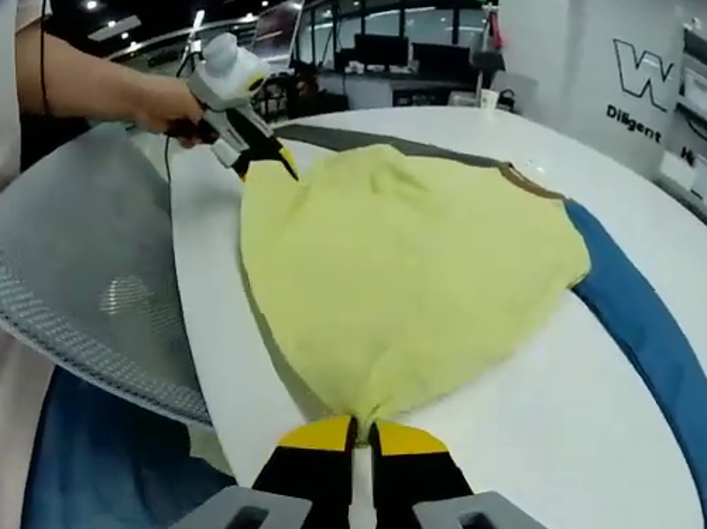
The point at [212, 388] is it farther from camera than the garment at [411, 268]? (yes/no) No.
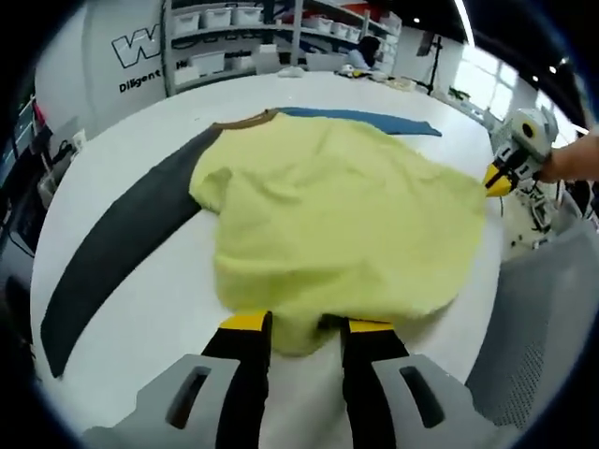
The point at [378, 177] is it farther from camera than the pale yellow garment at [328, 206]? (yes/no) Yes.
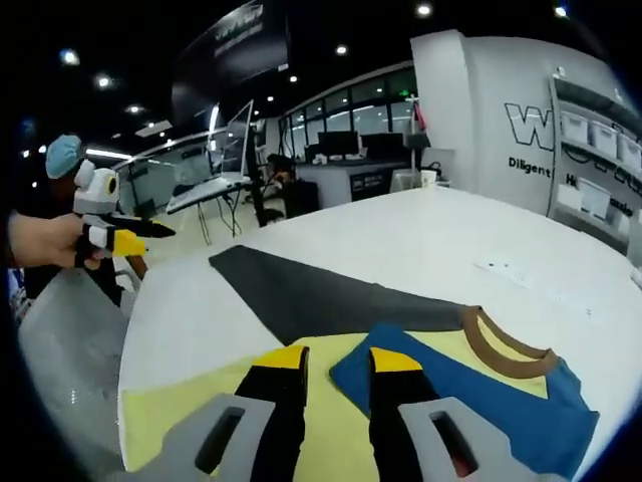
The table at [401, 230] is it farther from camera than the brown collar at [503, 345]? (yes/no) Yes.
